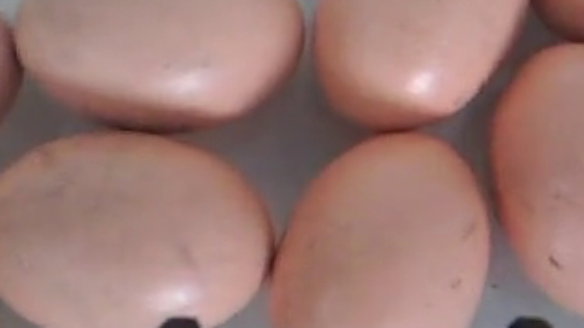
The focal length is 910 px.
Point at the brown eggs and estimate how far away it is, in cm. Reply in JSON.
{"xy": [380, 271], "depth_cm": 16.4}
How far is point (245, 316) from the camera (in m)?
0.209
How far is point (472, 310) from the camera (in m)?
0.175
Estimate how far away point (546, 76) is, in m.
0.185
